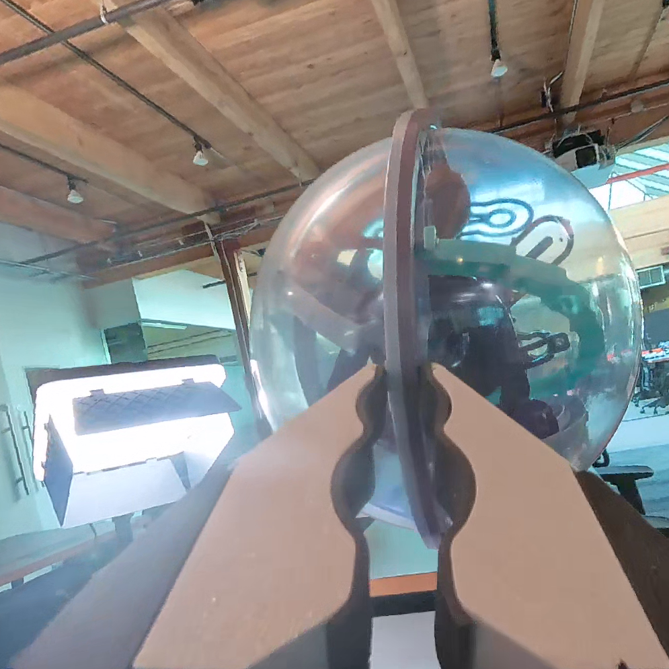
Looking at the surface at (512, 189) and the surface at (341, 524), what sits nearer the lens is the surface at (341, 524).
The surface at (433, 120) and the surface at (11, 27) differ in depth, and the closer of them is the surface at (433, 120).
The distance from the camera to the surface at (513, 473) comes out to 3.5 inches.
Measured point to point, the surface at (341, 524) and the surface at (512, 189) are 4.6 inches apart.
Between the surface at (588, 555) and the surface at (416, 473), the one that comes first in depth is the surface at (588, 555).
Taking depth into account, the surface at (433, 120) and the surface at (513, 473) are 4.5 inches apart.
